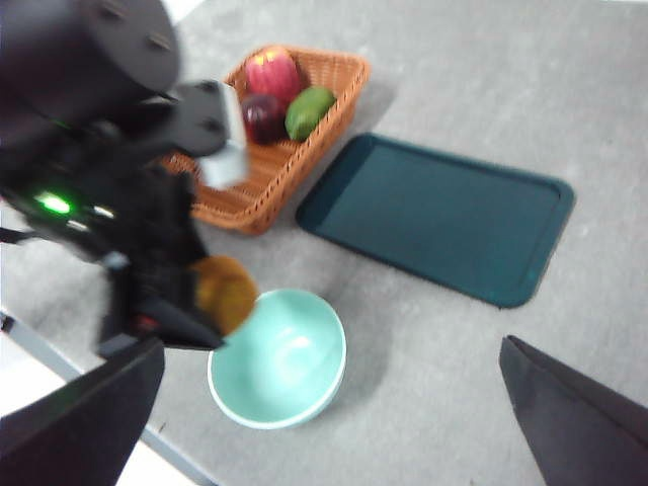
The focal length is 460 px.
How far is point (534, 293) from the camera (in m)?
0.42
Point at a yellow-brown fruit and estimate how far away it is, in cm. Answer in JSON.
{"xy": [225, 294], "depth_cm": 30.2}
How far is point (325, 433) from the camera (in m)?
0.39
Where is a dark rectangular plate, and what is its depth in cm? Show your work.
Location: (440, 217)
Edges: (328, 167), (552, 252)
Size in pixels = sqrt((552 - 328)^2 + (252 - 167)^2) = 240 px
Physical size ≈ 26.8 cm
Distance from the camera = focal length * physical size / size in pixels = 460 * 26.8 / 240 = 51.4 cm
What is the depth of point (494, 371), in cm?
38.7
